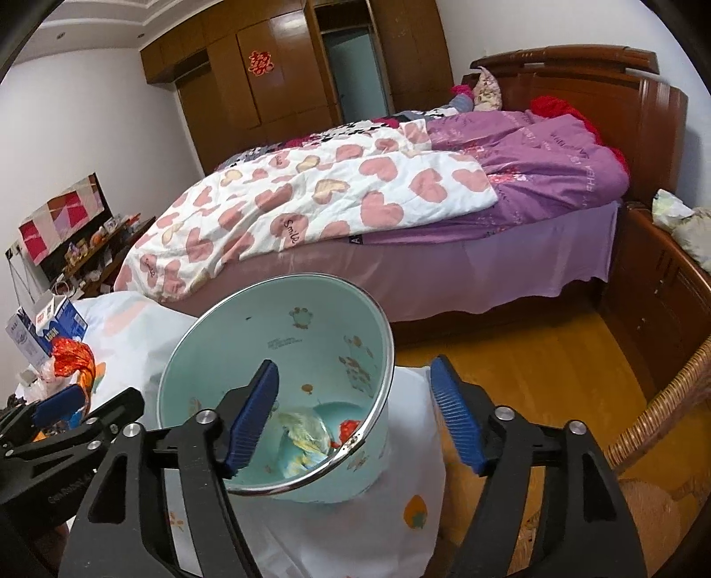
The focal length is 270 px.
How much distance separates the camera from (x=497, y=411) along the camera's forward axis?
7.2 centimetres

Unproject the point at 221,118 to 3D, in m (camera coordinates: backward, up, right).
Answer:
(-2.934, 2.405, -1.804)

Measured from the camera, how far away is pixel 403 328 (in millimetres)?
952

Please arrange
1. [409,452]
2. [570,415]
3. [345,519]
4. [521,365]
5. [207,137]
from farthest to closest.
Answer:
1. [207,137]
2. [521,365]
3. [570,415]
4. [409,452]
5. [345,519]

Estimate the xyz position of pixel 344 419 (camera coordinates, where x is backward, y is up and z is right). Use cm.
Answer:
(-37.9, -19.0, -1.1)

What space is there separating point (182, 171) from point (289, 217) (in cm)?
352.4

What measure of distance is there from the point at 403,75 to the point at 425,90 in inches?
11.92

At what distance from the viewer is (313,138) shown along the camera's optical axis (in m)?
1.656

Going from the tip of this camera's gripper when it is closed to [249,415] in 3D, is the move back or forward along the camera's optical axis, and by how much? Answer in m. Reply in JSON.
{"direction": "back", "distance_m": 0.049}

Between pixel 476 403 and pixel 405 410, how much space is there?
1.004 feet

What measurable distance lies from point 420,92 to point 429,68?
13.44 inches

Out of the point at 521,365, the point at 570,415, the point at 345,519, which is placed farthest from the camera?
the point at 521,365

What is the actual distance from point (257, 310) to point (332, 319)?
87 mm

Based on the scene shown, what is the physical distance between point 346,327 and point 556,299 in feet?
3.366

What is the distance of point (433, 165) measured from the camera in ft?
2.256

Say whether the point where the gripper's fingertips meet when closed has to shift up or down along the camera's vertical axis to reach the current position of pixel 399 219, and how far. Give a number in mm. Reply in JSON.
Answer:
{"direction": "up", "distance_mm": 208}

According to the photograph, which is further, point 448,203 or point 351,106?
point 351,106

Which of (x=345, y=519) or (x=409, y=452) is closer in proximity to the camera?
(x=345, y=519)

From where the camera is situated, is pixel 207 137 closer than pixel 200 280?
No

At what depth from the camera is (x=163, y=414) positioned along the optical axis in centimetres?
17.8

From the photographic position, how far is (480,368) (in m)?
0.785

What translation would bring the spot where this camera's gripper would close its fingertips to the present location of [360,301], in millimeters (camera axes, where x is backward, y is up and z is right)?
(-110, 28, 6)

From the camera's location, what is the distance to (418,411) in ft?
1.166

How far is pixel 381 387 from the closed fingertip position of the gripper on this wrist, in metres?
0.045

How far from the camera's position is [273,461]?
12.04 inches

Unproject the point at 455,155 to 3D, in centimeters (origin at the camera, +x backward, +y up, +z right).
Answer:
(-71.7, 41.2, 31.4)

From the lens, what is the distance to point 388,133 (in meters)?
1.014
